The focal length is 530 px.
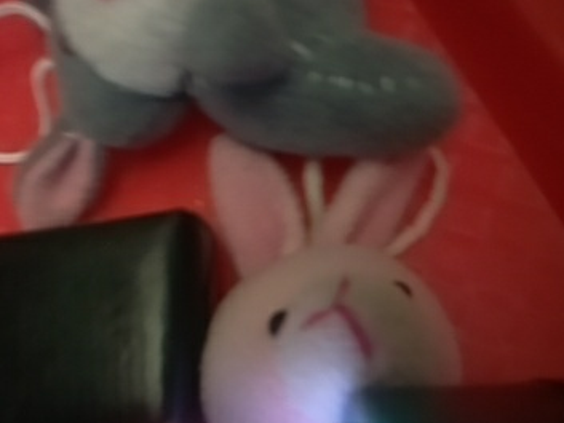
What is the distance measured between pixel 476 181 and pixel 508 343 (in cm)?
2.9

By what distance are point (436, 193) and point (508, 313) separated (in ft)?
0.080

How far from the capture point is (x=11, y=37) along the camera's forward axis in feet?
0.379

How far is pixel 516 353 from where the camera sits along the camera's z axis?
0.087 m

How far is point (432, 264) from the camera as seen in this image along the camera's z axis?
0.303 ft

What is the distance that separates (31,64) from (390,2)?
0.076 m

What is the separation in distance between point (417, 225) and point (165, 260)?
0.045 meters

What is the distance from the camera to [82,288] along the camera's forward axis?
76 mm

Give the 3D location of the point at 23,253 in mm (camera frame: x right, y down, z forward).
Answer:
(-40, 6, 79)

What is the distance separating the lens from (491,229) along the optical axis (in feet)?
0.307

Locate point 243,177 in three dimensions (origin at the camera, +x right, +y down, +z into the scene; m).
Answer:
(-0.006, -0.006, 0.088)

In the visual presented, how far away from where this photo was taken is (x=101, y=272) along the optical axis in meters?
0.077

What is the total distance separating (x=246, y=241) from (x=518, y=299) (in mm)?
48

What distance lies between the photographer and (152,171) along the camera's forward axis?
10.2 centimetres

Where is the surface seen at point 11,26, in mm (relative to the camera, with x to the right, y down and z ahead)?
(-59, -41, 116)

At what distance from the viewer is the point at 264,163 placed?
0.288 feet

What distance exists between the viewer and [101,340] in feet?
0.241
